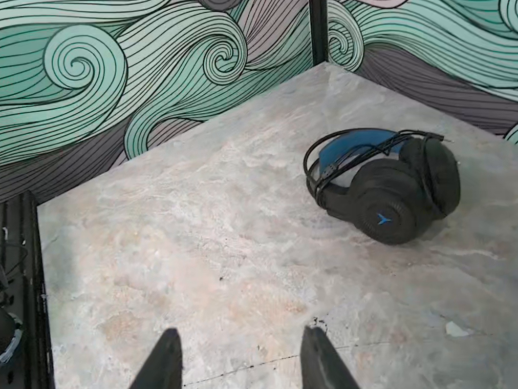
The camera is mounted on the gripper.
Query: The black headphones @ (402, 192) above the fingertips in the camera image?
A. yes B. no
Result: A.
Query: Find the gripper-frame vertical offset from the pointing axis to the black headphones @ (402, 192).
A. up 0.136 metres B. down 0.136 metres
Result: B.
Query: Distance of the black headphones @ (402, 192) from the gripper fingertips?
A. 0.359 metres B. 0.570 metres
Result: A.
